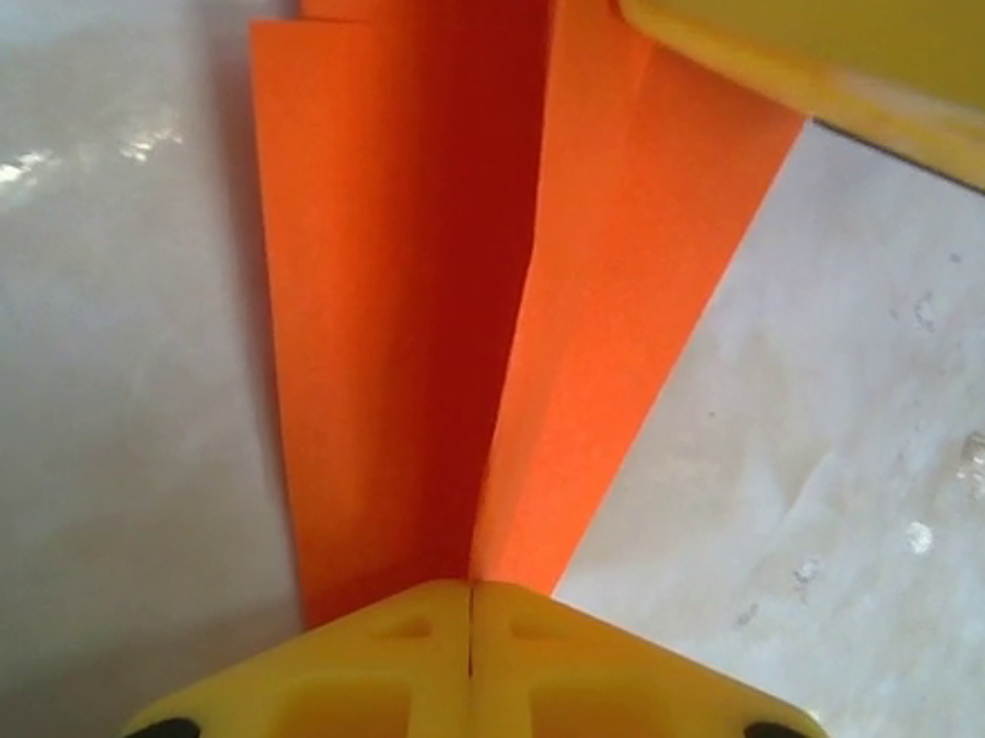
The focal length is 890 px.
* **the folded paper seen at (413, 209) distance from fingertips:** 0.04 m
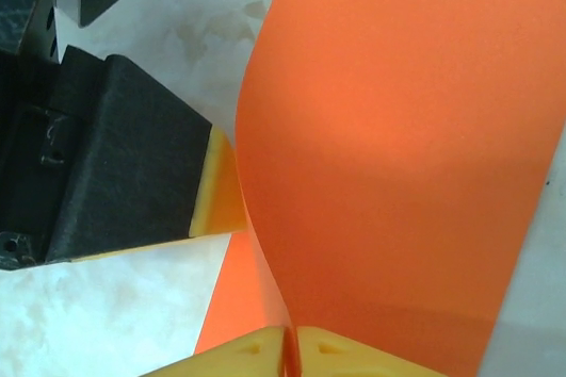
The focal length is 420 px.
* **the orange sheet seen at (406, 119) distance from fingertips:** 0.08 m
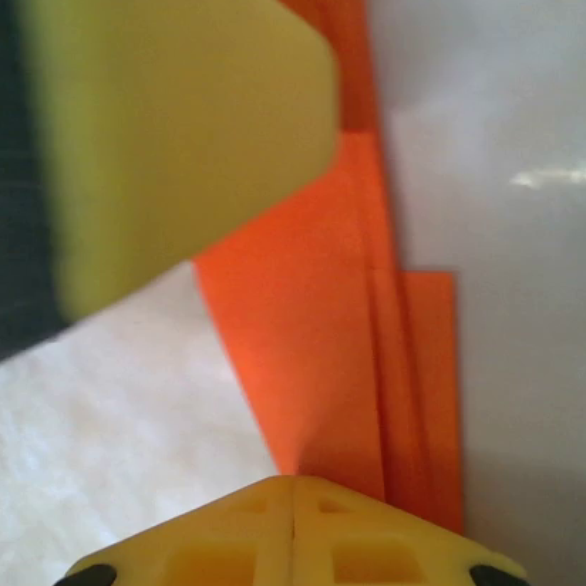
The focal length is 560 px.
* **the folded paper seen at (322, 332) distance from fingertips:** 0.03 m
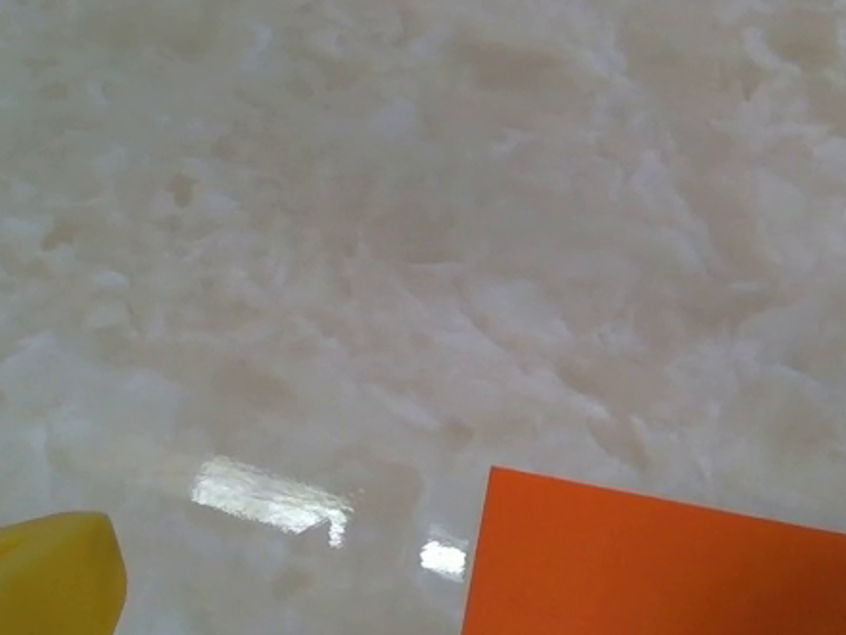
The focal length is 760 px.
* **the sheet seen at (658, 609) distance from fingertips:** 0.21 m
